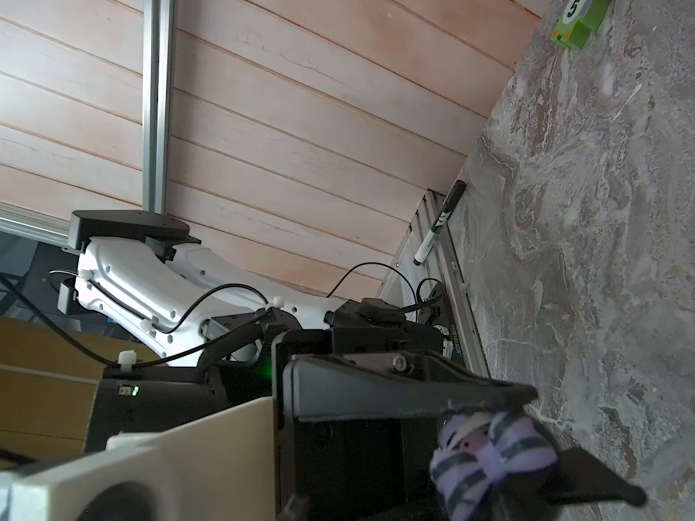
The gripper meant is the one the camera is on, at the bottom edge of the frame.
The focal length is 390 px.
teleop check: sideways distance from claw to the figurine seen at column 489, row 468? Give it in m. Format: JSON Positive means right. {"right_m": 0.020}
